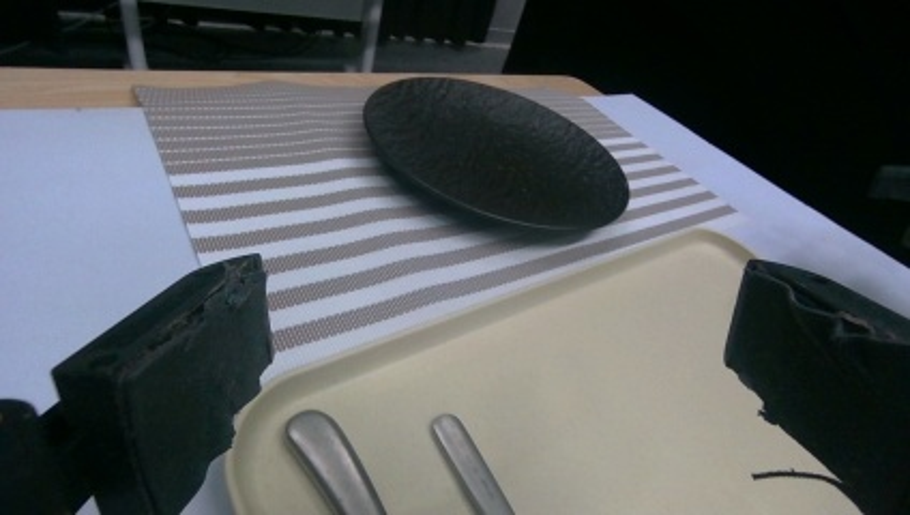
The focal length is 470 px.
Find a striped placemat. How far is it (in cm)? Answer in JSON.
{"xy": [376, 262], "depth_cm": 25.5}
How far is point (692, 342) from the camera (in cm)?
27.8
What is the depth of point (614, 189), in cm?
35.9
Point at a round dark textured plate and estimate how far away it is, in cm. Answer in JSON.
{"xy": [488, 151], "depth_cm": 36.9}
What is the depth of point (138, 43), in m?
1.35
